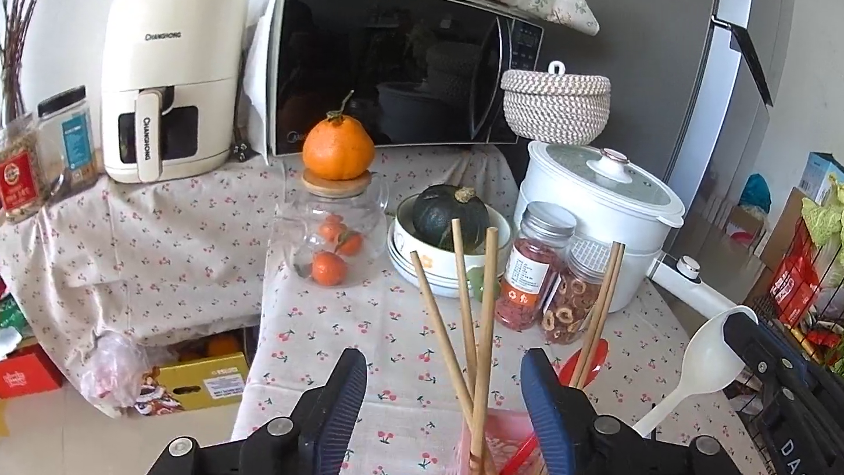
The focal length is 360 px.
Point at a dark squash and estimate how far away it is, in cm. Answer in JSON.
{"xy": [435, 210], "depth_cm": 42.9}
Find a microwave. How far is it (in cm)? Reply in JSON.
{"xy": [422, 55], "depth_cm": 46.6}
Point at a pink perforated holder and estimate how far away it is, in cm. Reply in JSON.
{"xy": [506, 428], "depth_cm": 22.7}
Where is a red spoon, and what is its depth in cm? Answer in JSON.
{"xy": [515, 462], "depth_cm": 21.7}
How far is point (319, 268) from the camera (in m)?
0.415
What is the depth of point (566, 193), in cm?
39.3
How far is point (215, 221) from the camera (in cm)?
46.4
